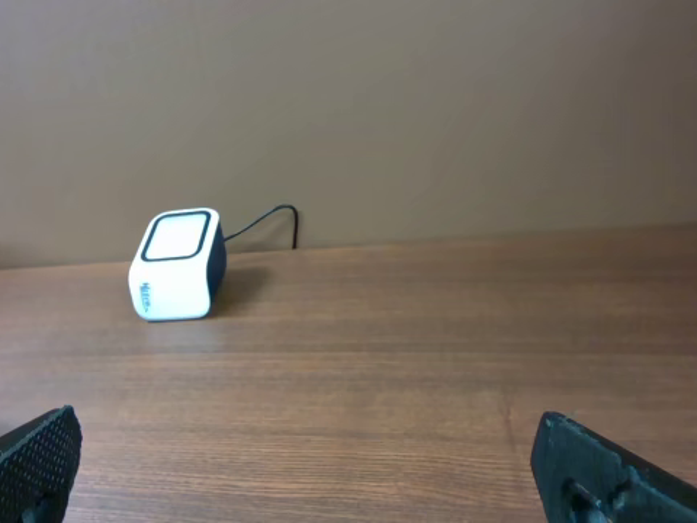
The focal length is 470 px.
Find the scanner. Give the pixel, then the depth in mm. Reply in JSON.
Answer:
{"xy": [179, 265], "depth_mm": 486}

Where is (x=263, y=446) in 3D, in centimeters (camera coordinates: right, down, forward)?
(-6.1, 13.2, 33.3)

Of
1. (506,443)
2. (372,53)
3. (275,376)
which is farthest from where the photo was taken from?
(372,53)

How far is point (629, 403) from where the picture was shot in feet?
1.137

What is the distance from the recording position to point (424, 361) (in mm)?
405

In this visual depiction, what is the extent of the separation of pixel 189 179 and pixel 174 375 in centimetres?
29.7

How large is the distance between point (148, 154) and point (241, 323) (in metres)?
0.282

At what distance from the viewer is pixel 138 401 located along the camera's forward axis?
1.269 feet

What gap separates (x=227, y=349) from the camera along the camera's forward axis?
0.445 metres

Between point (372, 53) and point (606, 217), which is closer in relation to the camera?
point (372, 53)

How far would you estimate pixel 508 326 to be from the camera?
44.0 cm

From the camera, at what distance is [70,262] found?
2.263 feet

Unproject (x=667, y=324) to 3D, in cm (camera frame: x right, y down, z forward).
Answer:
(27.0, 5.4, 42.4)

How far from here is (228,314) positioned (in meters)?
0.504

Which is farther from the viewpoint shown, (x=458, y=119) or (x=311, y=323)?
(x=458, y=119)

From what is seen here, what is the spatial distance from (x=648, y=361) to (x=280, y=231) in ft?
1.413

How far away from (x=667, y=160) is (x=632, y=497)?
24.24 inches

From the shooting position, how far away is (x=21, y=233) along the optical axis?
0.673m
